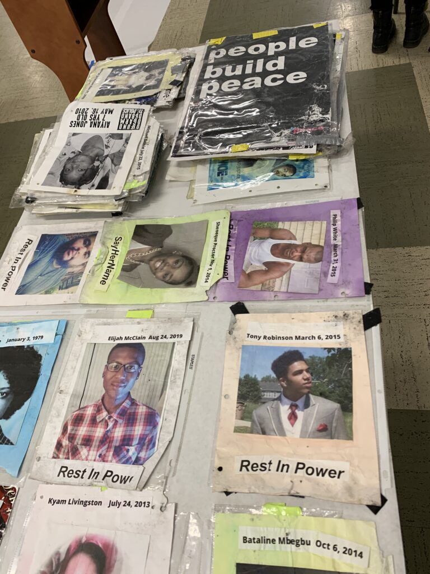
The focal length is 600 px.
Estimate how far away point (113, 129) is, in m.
1.34
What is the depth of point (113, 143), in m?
1.32
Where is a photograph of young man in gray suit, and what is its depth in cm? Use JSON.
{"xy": [298, 406], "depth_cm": 94.0}
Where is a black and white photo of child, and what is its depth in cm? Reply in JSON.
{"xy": [88, 161], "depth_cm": 129.9}
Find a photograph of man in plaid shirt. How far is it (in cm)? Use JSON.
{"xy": [112, 417], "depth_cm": 98.4}
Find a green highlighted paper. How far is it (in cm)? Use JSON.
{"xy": [159, 260], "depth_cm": 116.6}
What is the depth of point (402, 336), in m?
1.55
